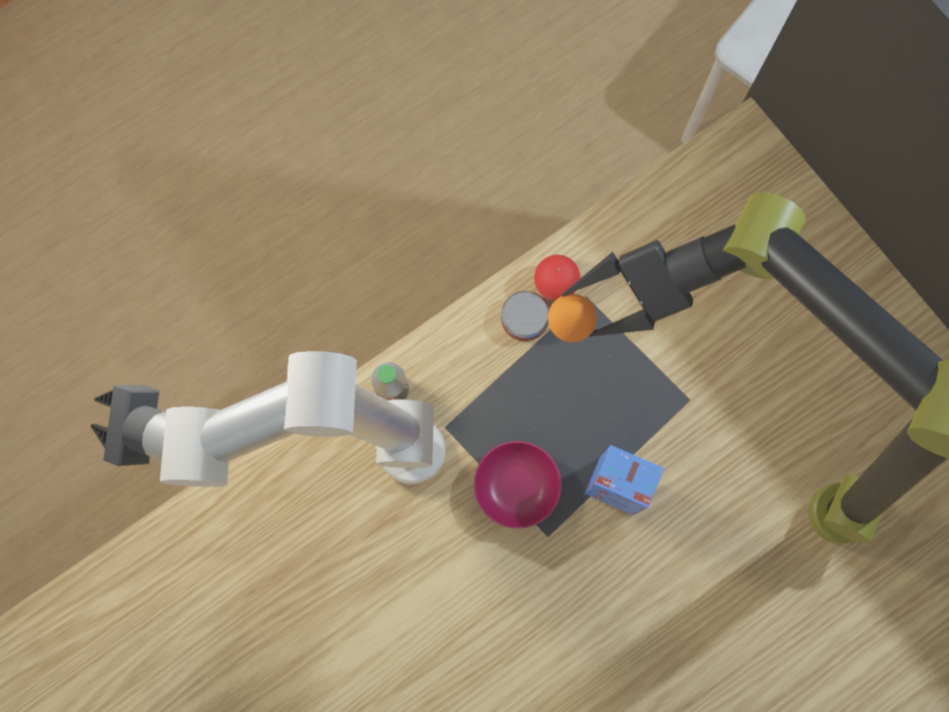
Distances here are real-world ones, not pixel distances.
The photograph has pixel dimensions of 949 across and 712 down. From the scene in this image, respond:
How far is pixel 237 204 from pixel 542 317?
1.269 m

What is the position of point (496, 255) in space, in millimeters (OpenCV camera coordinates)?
(58, -262, 2776)

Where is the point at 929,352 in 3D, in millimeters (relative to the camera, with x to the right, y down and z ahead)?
(494, -4, 1152)

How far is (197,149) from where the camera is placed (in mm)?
2845

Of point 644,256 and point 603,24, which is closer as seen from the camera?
point 644,256

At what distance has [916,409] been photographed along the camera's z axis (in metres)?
1.142

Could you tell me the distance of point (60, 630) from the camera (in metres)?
1.757

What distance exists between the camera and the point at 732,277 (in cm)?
189.1

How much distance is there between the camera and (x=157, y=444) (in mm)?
1380

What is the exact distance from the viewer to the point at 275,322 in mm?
2736

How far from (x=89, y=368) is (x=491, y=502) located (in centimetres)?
138.6

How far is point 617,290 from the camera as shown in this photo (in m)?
1.886

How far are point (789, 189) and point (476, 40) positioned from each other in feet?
4.169

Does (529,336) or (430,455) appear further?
(529,336)

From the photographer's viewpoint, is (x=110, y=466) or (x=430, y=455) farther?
(x=110, y=466)

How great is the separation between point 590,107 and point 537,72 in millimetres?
176

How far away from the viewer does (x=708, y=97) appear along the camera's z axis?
8.464ft
